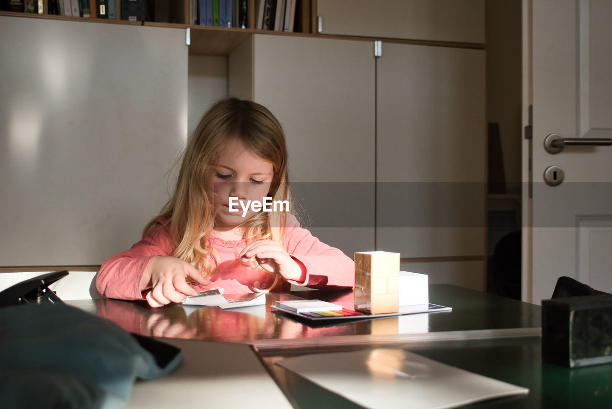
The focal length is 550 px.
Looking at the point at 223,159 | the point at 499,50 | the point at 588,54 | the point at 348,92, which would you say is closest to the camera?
the point at 223,159

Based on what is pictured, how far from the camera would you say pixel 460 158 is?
253cm

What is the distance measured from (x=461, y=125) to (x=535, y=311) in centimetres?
176

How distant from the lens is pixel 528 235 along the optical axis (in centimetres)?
191

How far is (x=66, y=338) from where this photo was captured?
0.45 metres

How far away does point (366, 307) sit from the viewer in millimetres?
834

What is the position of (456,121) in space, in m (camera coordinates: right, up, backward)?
(0.70, 0.38, -2.53)

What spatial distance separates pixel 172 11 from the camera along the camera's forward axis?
8.54 ft

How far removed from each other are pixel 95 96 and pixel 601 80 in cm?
191

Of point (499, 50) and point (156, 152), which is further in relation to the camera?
point (499, 50)

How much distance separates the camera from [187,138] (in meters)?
2.34

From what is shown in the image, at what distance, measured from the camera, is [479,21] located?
8.27 ft

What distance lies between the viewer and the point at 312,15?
234cm

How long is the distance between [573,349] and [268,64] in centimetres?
192

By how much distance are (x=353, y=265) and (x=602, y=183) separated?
1.20 metres

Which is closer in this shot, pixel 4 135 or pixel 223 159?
pixel 223 159

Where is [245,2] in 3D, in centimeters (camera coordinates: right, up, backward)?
(-26, 86, -232)

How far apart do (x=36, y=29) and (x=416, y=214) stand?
1.74m

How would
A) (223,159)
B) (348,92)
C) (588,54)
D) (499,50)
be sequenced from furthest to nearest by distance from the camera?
(499,50) → (348,92) → (588,54) → (223,159)

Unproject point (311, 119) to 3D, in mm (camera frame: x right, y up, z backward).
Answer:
(24, 367, -2354)

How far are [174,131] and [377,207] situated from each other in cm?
93

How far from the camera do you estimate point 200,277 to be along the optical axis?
3.05 ft

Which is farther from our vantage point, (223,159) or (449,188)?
(449,188)
